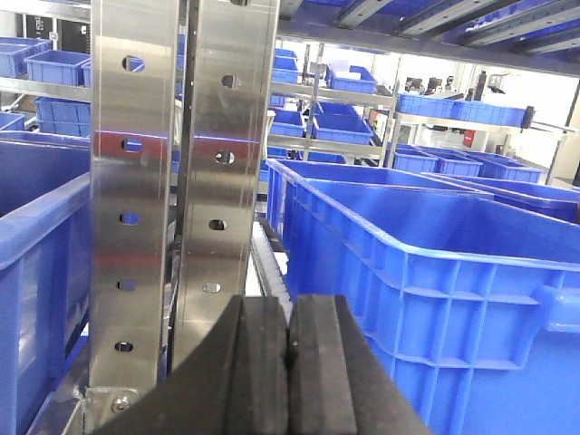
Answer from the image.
**Please determine how far apart the surface at x=198, y=196 and the surface at x=296, y=234 are. Answer in a sentence.**
The distance separating the surface at x=198, y=196 and the surface at x=296, y=234 is roughly 357 mm.

**I'd like to know the distance between the surface at x=212, y=103 and the surface at x=174, y=33. Answer in a sentence.**
The direct distance between the surface at x=212, y=103 and the surface at x=174, y=33 works out to 43 mm.

**Please report the distance between the lens and the surface at x=558, y=256. Answer in a sentence.**
The distance between the lens and the surface at x=558, y=256 is 545 mm.

**Say the depth of the surface at x=212, y=103. Answer in a sentence.**
The distance between the lens and the surface at x=212, y=103 is 266 mm.

**What's the 3D distance the surface at x=352, y=289 to the surface at x=178, y=259? Answer in a sentence.**
As the crow flies, the surface at x=352, y=289 to the surface at x=178, y=259 is 160 mm.

